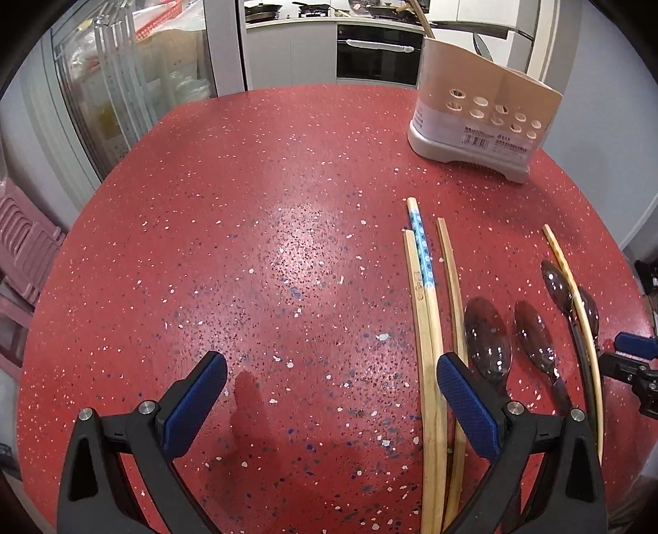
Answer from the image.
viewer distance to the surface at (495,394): 2.8 in
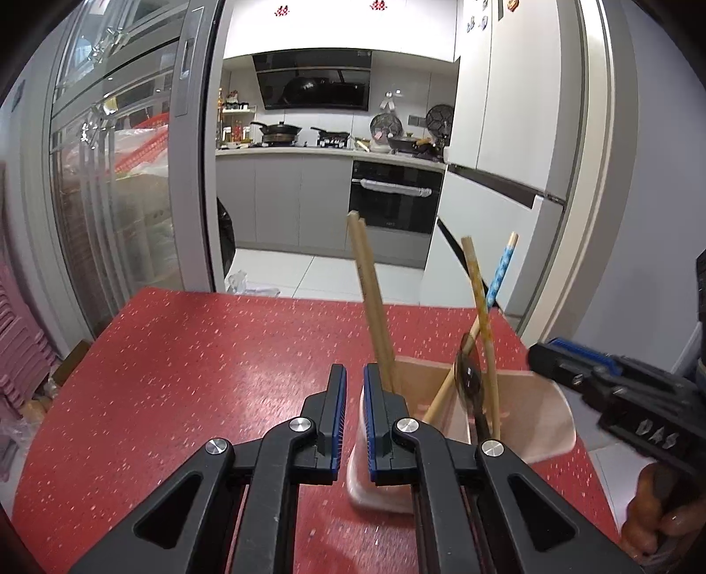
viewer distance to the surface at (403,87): 69.4 in
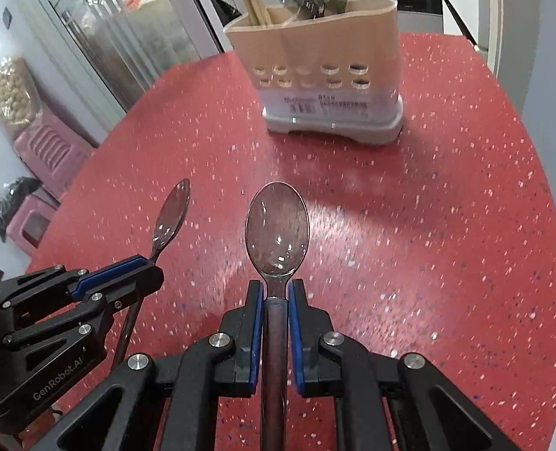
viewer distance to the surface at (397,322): 6.0 in
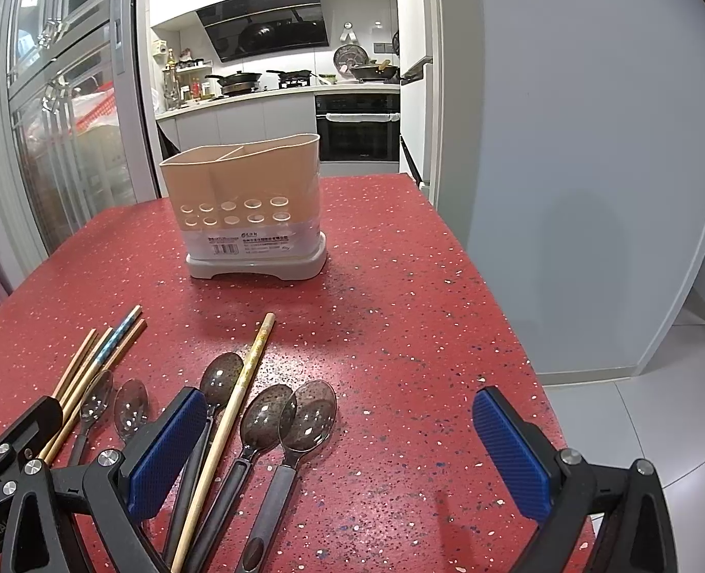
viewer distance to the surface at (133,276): 13.2 in
